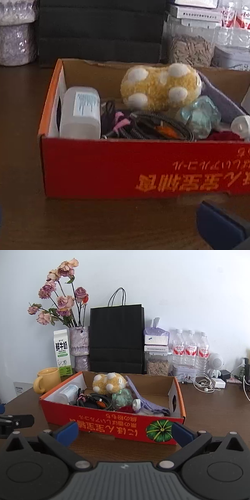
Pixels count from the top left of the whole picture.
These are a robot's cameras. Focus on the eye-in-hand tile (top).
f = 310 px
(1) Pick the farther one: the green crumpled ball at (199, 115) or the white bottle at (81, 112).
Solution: the green crumpled ball
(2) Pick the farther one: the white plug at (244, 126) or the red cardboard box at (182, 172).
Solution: the white plug
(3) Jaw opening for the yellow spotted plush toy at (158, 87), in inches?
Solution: approximately 2.2 inches
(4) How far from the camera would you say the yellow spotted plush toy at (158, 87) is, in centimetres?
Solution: approximately 36.8 centimetres
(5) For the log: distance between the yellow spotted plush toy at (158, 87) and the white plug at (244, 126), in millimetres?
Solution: approximately 114 millimetres
